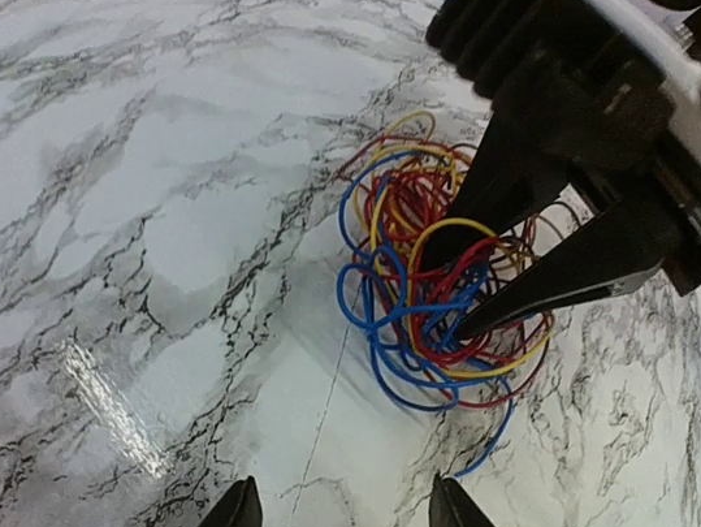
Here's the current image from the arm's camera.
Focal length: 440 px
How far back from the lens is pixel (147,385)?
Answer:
13.6 centimetres
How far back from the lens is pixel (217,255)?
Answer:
17.1 centimetres
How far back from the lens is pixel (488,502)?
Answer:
15.6 centimetres
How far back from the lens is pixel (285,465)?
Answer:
13.9 centimetres
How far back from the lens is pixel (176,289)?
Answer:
15.7 centimetres
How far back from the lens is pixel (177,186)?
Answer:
18.1 centimetres
